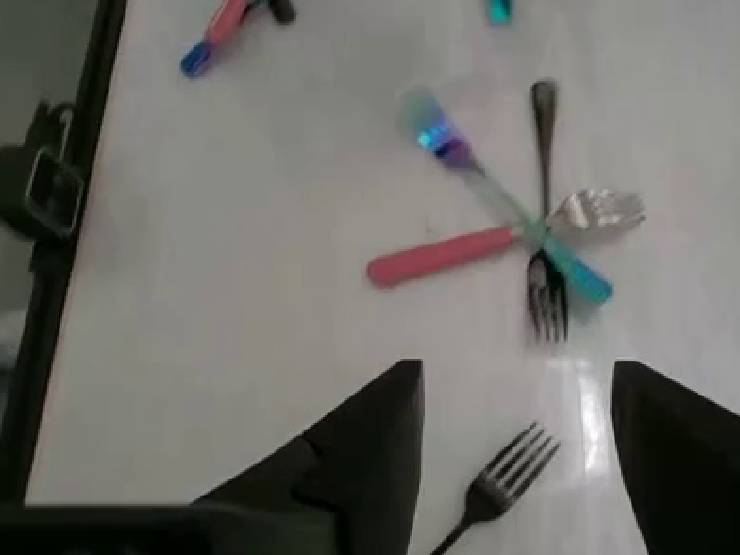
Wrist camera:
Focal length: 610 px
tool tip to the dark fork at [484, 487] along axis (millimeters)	190
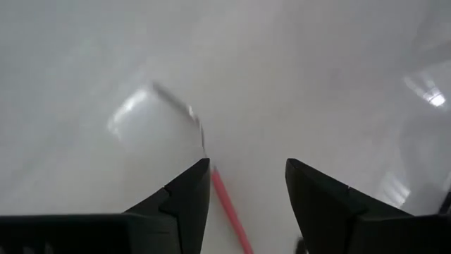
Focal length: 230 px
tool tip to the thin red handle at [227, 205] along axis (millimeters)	127
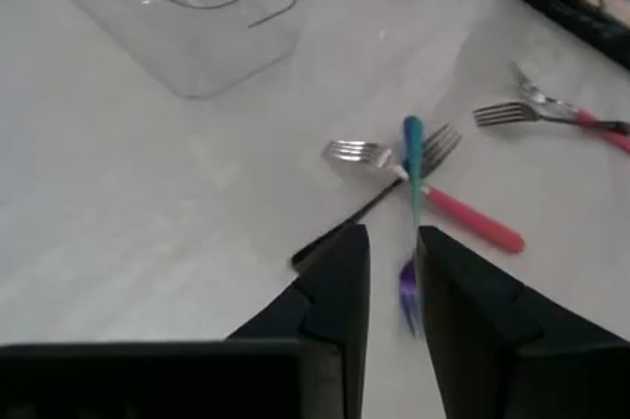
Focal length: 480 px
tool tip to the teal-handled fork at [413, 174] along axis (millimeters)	302
